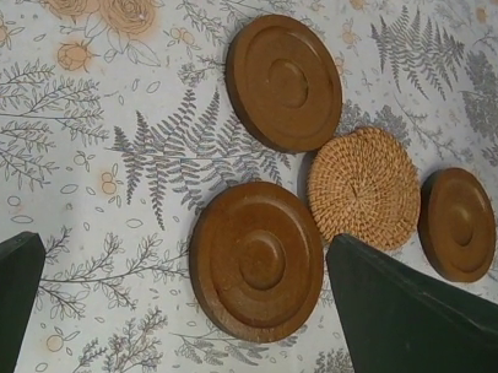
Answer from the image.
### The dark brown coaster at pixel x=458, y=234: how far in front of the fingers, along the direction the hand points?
16.9 centimetres

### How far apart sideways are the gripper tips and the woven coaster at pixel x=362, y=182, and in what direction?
right 13.9 centimetres

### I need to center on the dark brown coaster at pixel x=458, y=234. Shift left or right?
right

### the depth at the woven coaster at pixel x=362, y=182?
38.5 centimetres

